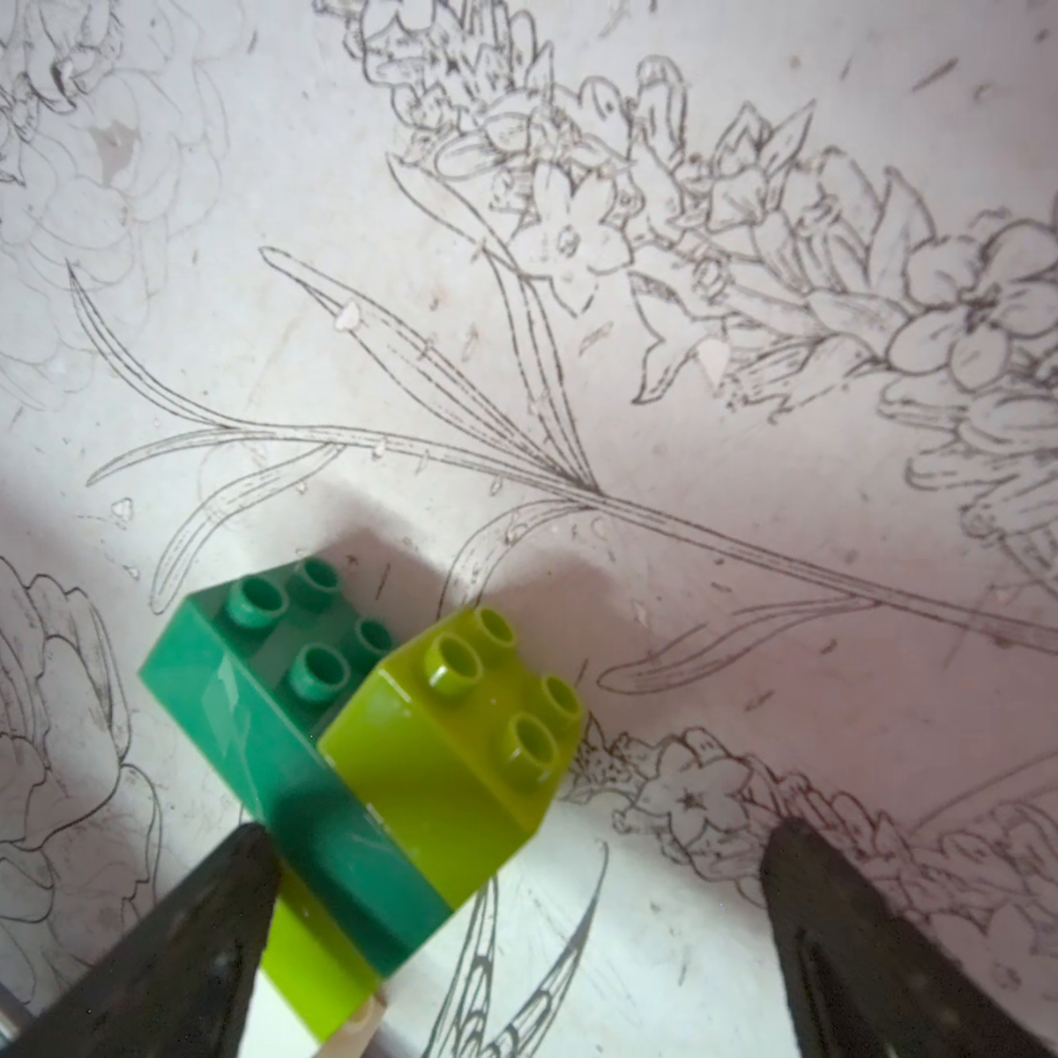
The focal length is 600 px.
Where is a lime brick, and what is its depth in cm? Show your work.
Pixel: (450, 740)
Opposite edges: (381, 661), (538, 825)
Size in pixels = √((538 - 381)² + (825 - 661)²) = 227 px
Real size ≈ 3.1 cm
Depth = focal length × real size / size in pixels = 600 × 3.1 / 227 = 8.2 cm
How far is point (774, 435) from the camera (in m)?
0.10
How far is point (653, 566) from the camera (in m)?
0.10
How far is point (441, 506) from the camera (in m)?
0.12
